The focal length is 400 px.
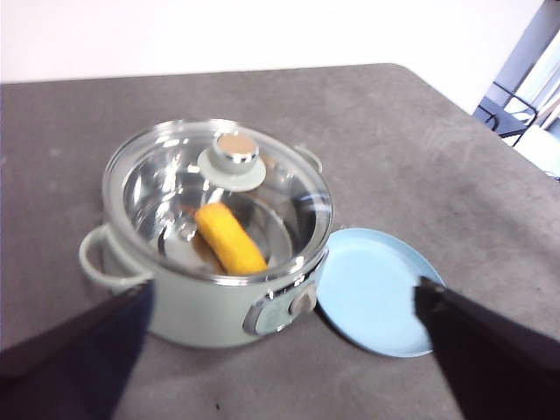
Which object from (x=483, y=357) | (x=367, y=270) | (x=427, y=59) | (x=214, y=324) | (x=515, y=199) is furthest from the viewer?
(x=427, y=59)

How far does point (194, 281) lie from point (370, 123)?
658 millimetres

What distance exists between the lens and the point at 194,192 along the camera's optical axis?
0.508 metres

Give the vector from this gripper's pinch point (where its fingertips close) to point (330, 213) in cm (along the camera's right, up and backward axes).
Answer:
(5.0, 2.4, -31.7)

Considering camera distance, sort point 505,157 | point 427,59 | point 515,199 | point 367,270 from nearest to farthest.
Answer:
point 367,270 → point 515,199 → point 505,157 → point 427,59

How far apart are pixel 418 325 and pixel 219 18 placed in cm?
68.8

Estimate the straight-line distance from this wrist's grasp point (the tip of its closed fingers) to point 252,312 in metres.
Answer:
0.257

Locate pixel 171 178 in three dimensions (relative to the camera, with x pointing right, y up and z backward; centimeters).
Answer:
(-14.3, 3.9, -49.4)

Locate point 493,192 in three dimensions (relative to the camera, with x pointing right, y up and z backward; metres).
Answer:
(0.419, 0.037, -0.806)

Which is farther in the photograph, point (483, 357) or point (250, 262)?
point (250, 262)

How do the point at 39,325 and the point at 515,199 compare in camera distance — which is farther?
the point at 515,199

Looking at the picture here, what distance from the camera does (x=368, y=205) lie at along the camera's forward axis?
0.683 metres

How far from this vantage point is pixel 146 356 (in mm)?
420

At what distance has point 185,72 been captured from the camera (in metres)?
0.855

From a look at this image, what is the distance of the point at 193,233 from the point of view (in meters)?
0.504

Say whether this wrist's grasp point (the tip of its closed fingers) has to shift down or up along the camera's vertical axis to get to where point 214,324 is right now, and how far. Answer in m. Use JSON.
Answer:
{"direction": "down", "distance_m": 0.082}

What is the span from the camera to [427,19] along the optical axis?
1.140 meters

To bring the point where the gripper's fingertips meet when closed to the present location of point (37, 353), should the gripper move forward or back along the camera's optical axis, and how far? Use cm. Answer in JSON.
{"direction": "back", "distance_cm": 4.9}

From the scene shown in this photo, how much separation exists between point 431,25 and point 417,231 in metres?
0.792

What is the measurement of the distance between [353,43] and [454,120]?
0.329 meters

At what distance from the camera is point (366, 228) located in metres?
0.606

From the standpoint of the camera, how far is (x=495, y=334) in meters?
0.092

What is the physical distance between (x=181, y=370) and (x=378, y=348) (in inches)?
8.97

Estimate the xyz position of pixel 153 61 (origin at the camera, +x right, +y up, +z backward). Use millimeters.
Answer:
(-268, 301, -806)

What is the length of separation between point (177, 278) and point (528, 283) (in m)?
0.567

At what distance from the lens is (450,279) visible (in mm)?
603
